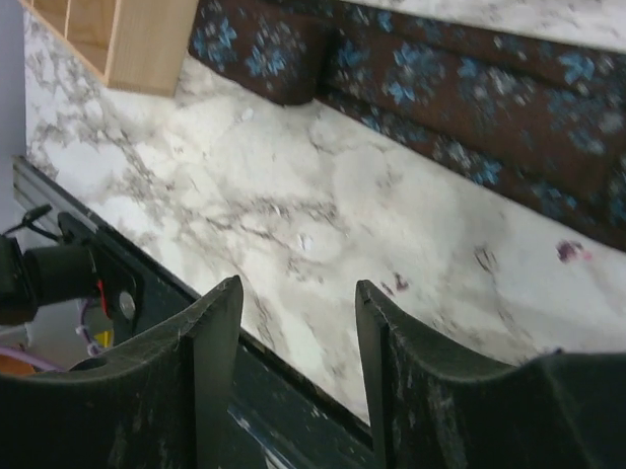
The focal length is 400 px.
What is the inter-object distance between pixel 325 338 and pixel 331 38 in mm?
173

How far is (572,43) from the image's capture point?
5.93 inches

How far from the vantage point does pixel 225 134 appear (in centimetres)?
28.5

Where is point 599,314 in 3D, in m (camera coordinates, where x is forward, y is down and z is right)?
(0.156, 0.032, 0.114)

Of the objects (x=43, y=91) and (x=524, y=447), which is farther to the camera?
(x=43, y=91)

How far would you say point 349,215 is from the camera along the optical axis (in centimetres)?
22.7

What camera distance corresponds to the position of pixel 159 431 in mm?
71

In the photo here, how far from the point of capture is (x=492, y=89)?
157 millimetres

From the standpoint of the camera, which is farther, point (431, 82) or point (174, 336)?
point (431, 82)

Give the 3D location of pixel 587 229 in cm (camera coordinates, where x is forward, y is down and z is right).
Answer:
(15.0, -0.2, 10.5)

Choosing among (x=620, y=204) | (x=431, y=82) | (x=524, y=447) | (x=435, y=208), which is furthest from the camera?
(x=435, y=208)

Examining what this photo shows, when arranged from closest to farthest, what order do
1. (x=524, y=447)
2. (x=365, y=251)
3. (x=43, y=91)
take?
(x=524, y=447)
(x=365, y=251)
(x=43, y=91)

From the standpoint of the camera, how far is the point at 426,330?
9.4cm

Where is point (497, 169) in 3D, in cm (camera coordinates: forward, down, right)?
(16.6, -2.7, 7.8)

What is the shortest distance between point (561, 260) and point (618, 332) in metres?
0.034

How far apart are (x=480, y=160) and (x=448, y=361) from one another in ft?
0.399

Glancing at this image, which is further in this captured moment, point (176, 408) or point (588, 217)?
point (588, 217)

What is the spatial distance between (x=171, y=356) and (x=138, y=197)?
1.091 ft

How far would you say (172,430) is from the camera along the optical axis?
77 millimetres

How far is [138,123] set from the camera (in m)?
0.360

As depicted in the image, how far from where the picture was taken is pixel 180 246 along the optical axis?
0.343 metres

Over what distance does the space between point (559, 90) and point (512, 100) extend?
1.6 cm

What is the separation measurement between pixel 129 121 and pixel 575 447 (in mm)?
407
